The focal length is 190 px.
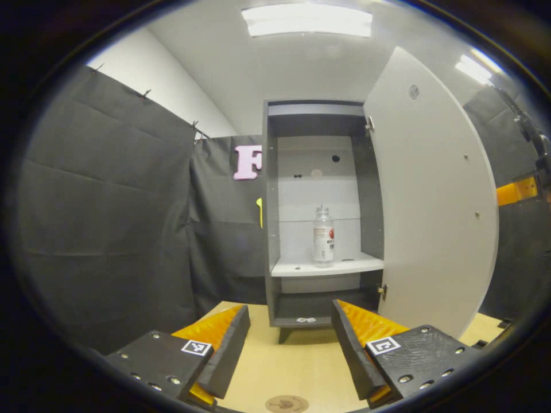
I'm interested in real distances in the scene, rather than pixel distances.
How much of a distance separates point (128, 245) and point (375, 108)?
48.93 inches

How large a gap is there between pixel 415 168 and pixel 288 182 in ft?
1.86

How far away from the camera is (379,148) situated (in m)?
0.47

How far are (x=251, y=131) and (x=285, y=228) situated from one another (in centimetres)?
322.8

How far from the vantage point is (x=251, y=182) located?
4.394 feet

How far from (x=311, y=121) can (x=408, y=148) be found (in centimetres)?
43.0

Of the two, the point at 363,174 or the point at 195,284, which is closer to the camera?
the point at 363,174

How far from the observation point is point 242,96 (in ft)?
7.52

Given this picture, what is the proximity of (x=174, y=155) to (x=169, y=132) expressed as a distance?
0.703 feet

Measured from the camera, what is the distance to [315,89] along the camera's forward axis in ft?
7.00

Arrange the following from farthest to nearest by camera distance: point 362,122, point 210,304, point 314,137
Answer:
point 210,304, point 314,137, point 362,122

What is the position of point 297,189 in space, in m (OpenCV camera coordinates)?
(0.095, -0.089, 0.807)

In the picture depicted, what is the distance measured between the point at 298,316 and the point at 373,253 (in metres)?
0.37

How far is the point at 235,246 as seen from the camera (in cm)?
110.8

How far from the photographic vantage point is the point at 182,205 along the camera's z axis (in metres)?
1.16

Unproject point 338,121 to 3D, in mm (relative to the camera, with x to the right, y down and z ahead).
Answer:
(245, -382, 619)

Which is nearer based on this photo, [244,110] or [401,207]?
[401,207]

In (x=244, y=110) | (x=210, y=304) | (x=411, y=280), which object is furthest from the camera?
(x=244, y=110)

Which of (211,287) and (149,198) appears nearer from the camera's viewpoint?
(149,198)

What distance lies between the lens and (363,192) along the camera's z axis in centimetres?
68.8

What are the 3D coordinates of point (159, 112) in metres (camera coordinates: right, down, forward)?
(-0.834, -0.762, 0.947)

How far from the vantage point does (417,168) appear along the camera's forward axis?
0.967 ft

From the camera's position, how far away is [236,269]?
3.531ft
